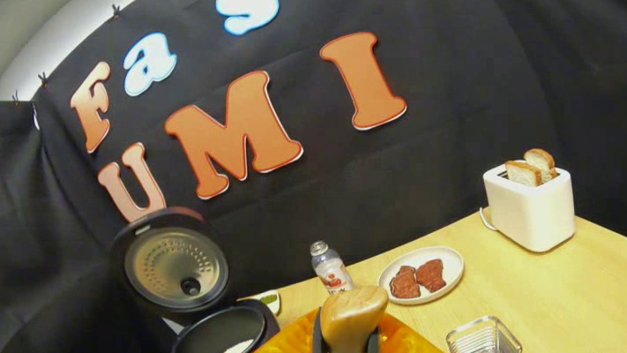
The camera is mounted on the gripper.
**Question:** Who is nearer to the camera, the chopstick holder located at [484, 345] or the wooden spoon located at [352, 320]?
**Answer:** The closer one is the wooden spoon.

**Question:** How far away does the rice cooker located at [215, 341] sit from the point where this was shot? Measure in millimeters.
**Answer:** 462 mm or so.

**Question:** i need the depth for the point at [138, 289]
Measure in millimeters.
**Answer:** It's roughly 416 mm from the lens.

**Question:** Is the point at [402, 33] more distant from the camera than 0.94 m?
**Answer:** No

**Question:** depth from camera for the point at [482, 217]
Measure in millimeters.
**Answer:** About 680 mm.

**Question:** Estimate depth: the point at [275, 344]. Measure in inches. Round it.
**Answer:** Estimated at 4 in.

